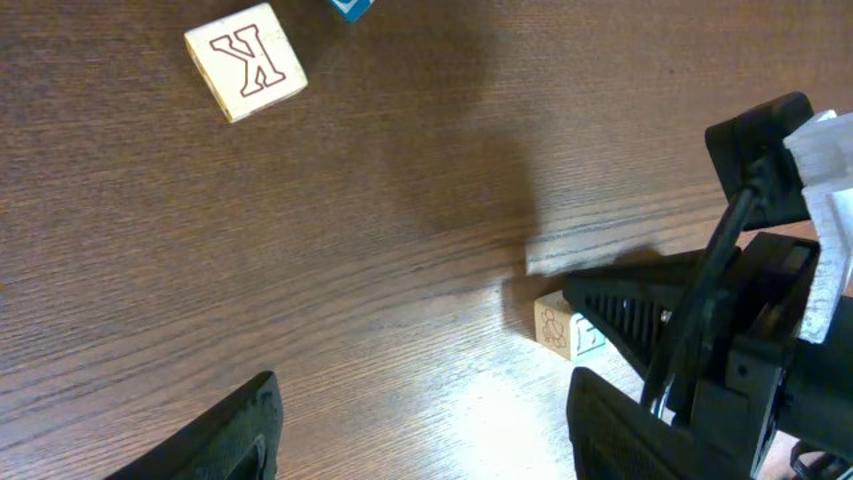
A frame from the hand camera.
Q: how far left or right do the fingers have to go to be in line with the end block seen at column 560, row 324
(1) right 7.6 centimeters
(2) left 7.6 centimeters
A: (1)
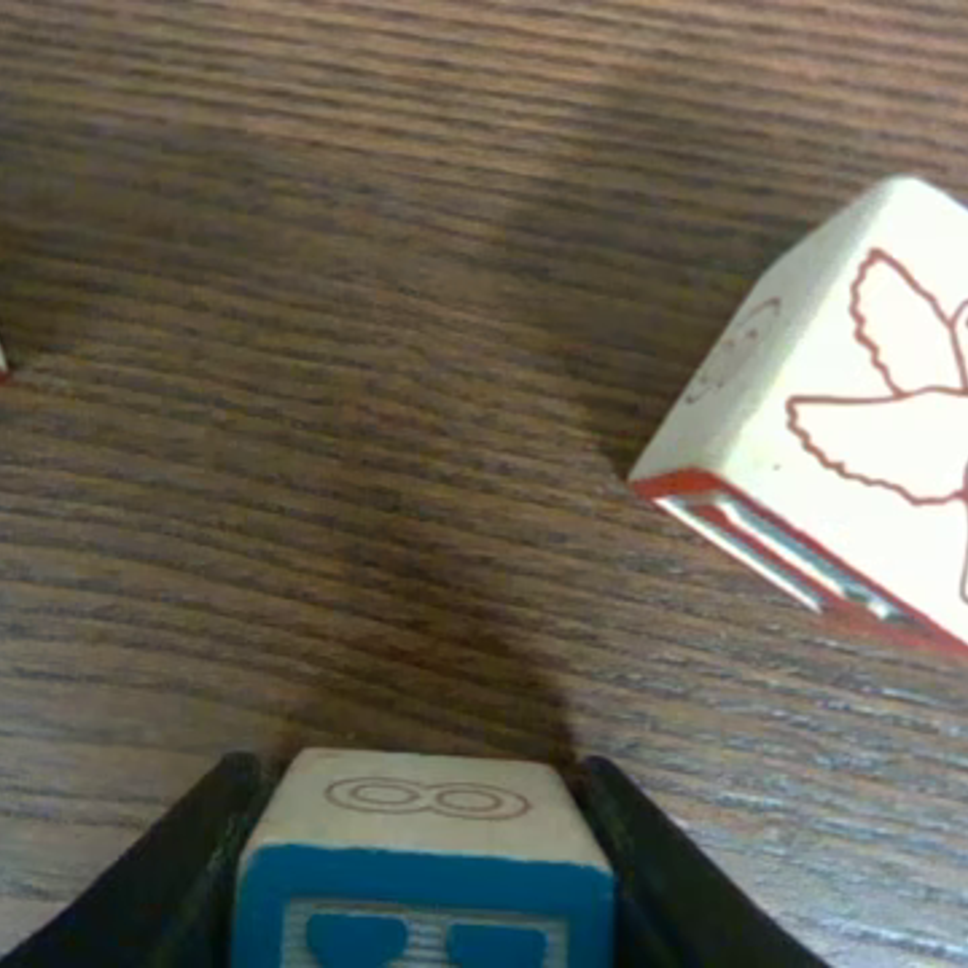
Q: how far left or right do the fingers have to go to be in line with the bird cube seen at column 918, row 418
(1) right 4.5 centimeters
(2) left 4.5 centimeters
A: (1)
